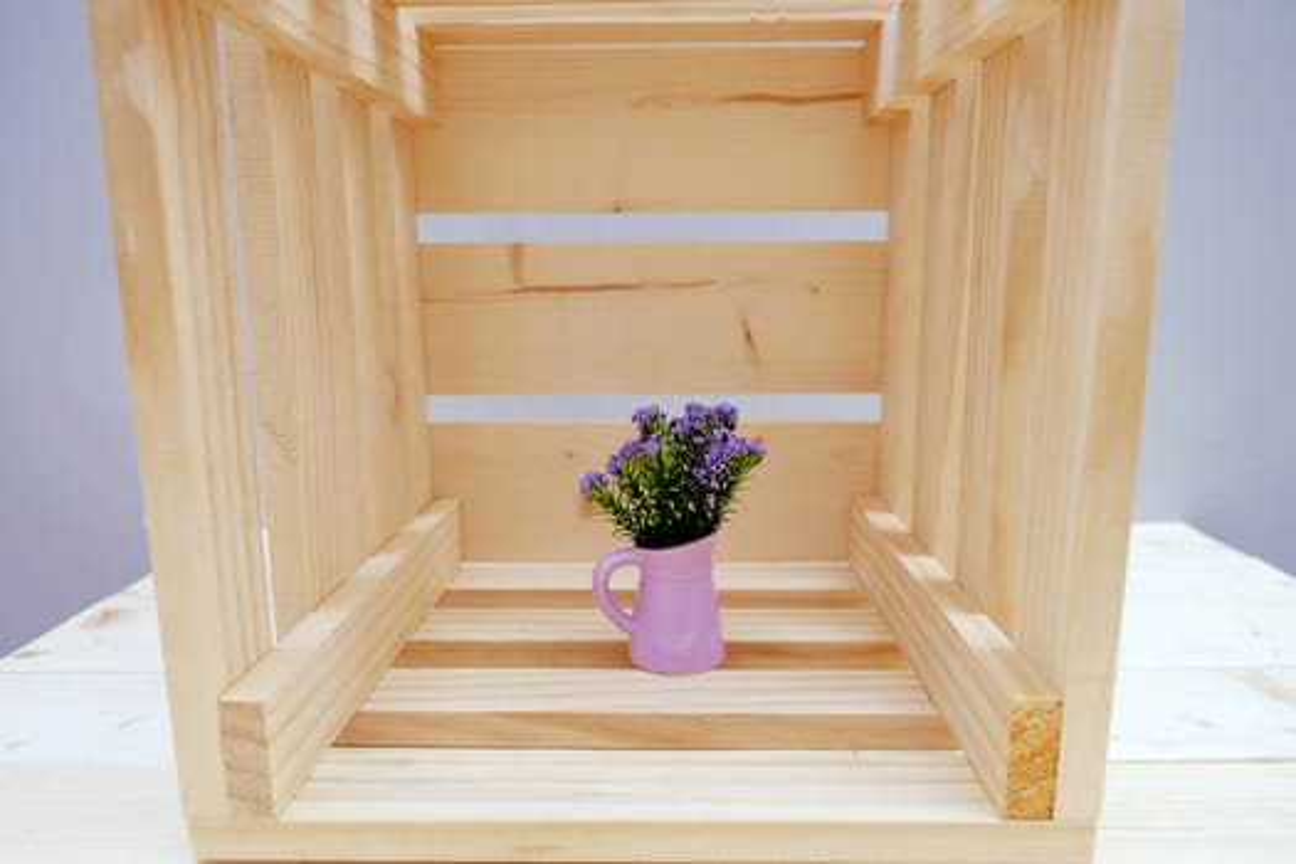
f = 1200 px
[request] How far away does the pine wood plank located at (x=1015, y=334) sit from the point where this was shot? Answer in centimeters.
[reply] 54.2
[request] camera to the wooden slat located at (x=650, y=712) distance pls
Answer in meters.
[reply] 0.572
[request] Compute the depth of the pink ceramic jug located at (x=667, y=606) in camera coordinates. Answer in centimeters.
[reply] 61.1
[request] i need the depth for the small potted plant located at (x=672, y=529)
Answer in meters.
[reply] 0.608
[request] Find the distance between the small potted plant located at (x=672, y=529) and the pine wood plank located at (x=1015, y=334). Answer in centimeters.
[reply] 19.1
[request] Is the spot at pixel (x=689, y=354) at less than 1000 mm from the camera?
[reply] Yep.
